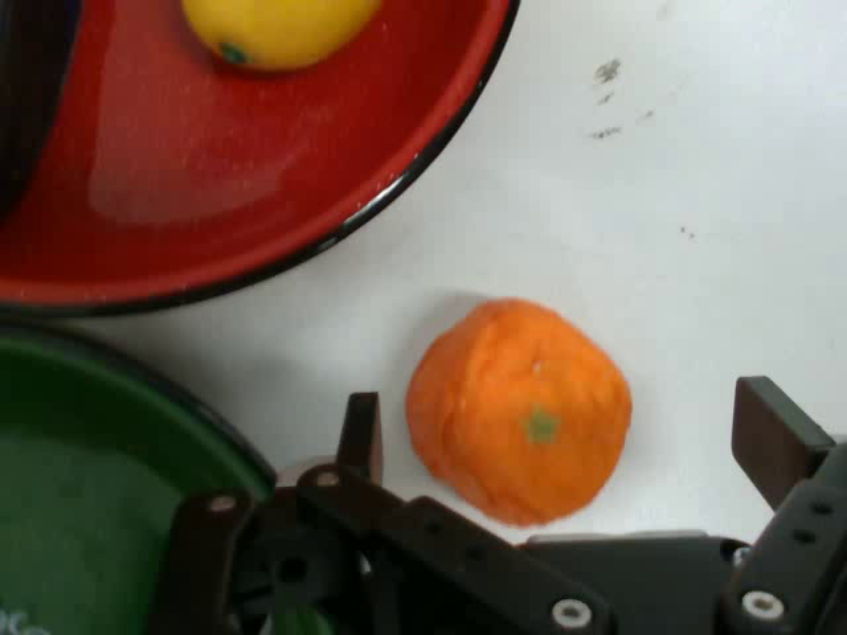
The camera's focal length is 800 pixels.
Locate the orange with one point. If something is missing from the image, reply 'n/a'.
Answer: [519, 406]
